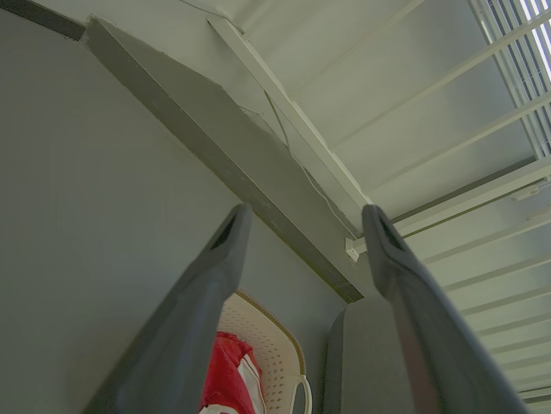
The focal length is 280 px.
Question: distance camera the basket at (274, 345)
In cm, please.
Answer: approximately 53.8 centimeters

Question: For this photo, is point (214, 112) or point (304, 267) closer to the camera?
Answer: point (214, 112)

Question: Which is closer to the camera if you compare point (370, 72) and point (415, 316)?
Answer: point (415, 316)

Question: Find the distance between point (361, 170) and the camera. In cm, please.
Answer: approximately 104.9 centimeters

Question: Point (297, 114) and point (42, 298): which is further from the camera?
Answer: point (297, 114)

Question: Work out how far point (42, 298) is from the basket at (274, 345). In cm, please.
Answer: approximately 37.4 centimeters

